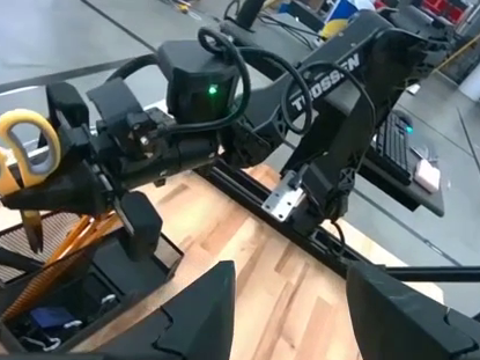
Suppose a toy car drives from the yellow-handled scissors at column 5, row 180 straight to the photo's left side. Does it have to cross the middle of the photo? Answer: no
If a pan meant to centre the orange pencils at column 71, row 250 went the right way but far too far, which edge of the view would the orange pencils at column 71, row 250 drift toward, right or left? Answer: right
Which vertical line of a 3x3 composition grid lies closer to the yellow-handled scissors at column 5, row 180: right or left? Answer: left
